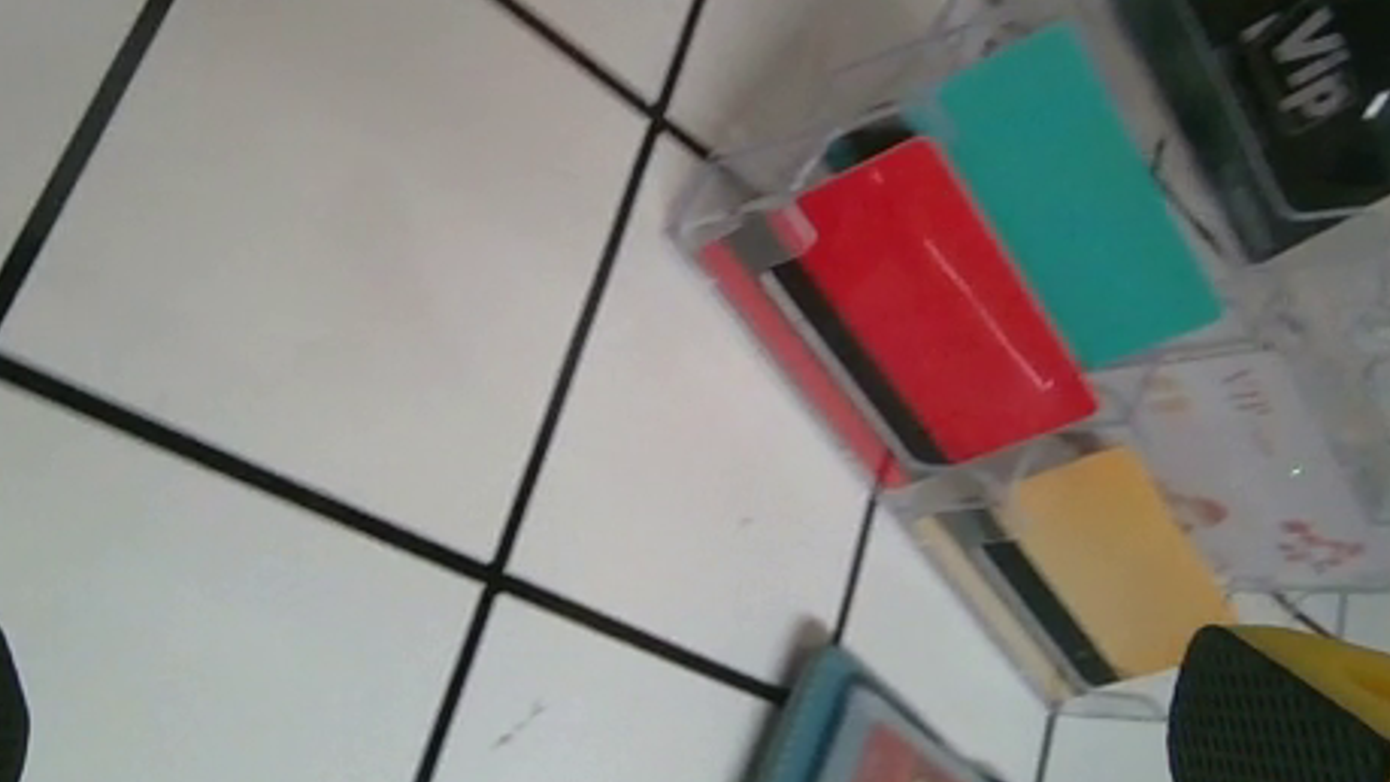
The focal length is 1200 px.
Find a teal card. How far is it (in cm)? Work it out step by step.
Location: (1070, 195)
Edges: (1002, 244), (1145, 165)
Size in the image = √((1145 - 1002)² + (244 - 165)²) = 163 px
Actual size ≈ 3.2 cm
Distance = focal length × actual size / size in the image = 1200 × 3.2 / 163 = 23.6 cm
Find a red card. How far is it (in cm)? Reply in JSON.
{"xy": [931, 289], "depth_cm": 25.1}
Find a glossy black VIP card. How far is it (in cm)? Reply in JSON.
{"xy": [1294, 56], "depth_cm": 24.8}
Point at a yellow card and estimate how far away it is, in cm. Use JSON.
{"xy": [1115, 559], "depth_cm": 29.3}
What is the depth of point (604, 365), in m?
0.241
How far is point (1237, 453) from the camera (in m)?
0.285
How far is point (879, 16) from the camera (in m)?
0.306
